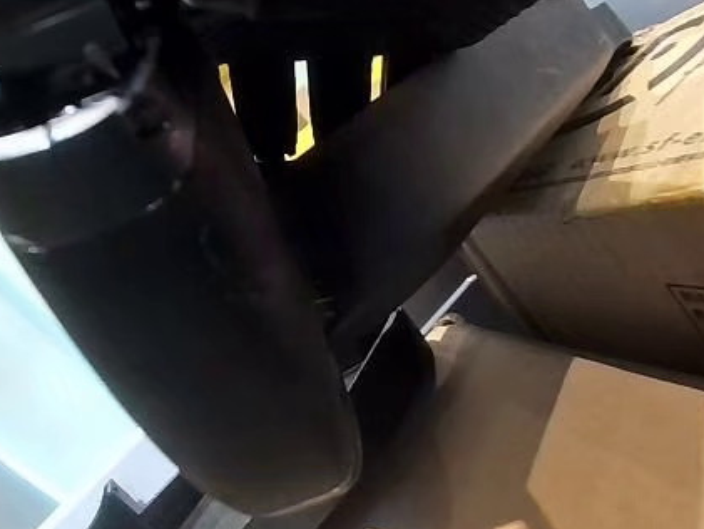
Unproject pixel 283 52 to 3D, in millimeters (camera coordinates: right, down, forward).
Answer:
(-10, -31, 72)

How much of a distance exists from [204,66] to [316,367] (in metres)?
0.044

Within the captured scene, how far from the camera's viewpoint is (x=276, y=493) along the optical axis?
83mm

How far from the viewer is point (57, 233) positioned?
52 mm

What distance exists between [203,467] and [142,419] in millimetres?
13

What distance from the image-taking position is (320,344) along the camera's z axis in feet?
0.249

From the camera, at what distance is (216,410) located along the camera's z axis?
2.78 inches

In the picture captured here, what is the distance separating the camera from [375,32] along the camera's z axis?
0.218ft

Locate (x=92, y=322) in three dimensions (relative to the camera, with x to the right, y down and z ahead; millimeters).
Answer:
(-32, 7, 59)

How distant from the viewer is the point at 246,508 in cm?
8.5

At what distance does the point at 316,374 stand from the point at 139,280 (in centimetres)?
3.1

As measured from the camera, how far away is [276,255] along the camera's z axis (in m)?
0.067

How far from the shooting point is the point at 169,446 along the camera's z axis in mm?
73

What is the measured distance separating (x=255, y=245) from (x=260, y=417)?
0.088ft

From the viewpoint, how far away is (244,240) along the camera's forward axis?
2.42 inches

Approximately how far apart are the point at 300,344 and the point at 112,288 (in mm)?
27

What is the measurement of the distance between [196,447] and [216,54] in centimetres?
5.8

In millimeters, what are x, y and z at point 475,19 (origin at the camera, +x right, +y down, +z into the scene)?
(16, -32, 65)
